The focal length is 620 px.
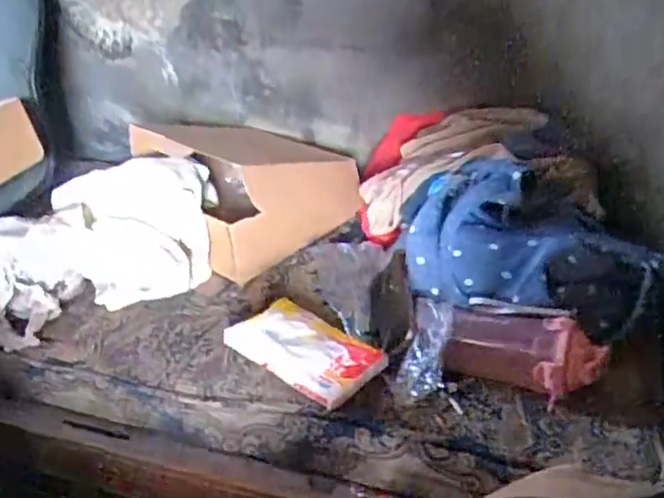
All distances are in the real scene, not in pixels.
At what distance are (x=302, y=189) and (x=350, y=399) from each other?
0.340 m

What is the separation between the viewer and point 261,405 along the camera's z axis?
26.86 inches

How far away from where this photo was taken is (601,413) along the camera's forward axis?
617mm

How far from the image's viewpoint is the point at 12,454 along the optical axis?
2.464 feet

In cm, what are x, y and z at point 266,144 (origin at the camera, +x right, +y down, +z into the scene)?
(-11.1, -17.7, 104.5)

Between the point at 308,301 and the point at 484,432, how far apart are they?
29.6 centimetres

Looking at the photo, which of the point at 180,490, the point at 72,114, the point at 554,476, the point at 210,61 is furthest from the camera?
the point at 72,114

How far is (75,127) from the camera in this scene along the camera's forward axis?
3.736 feet

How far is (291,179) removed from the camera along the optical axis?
85.1 cm

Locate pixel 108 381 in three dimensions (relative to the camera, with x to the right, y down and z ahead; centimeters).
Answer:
(-26.9, 16.0, 74.3)

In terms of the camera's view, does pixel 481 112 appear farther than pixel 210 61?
No

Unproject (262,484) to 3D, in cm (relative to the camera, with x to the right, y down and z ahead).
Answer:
(-7.5, 25.3, 66.3)

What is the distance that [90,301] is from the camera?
83.3 centimetres

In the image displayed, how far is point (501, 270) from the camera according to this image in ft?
2.331

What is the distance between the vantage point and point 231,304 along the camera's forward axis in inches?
32.69

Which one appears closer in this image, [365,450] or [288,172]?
[365,450]

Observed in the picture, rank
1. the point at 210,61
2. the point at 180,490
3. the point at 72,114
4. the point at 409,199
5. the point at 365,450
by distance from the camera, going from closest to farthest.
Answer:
1. the point at 365,450
2. the point at 180,490
3. the point at 409,199
4. the point at 210,61
5. the point at 72,114

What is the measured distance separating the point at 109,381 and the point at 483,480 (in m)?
0.444

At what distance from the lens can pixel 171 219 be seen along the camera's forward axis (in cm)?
83.3

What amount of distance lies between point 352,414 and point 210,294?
306 millimetres

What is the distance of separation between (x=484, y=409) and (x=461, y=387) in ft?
0.115

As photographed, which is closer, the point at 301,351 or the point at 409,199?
the point at 301,351

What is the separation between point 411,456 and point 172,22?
80.6 centimetres
